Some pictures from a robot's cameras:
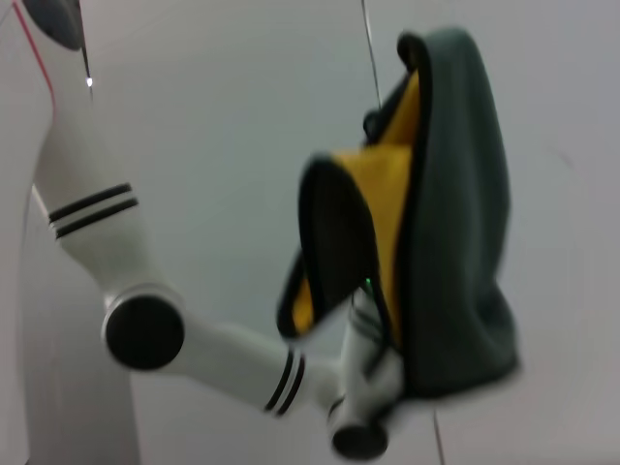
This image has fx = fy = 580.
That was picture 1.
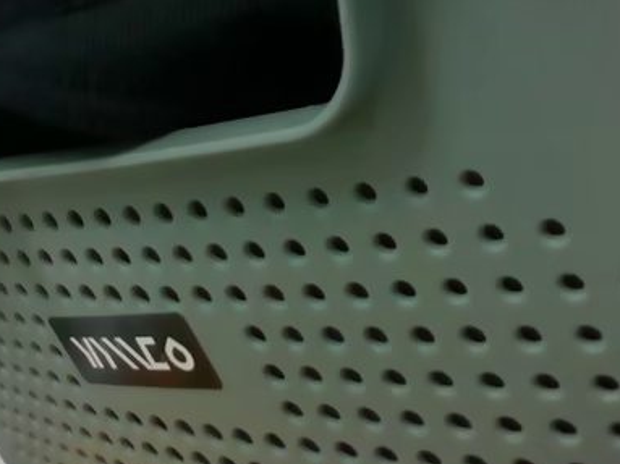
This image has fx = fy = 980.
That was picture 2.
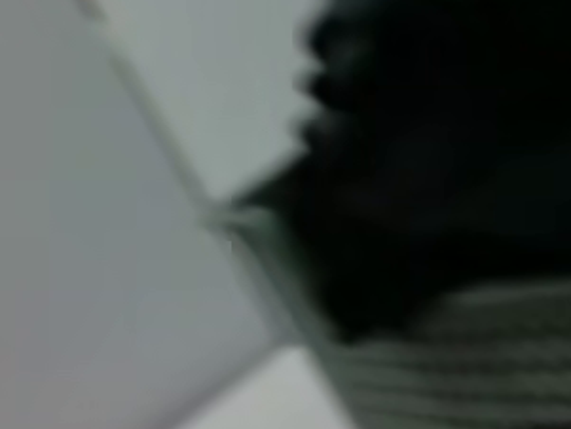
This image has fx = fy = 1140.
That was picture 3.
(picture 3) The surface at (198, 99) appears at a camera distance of 873 millimetres.
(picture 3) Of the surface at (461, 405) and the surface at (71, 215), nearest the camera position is the surface at (461, 405).
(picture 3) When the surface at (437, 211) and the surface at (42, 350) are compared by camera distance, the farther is the surface at (42, 350).
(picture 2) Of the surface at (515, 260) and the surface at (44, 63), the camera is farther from the surface at (44, 63).
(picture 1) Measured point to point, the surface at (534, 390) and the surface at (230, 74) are 574 millimetres apart.
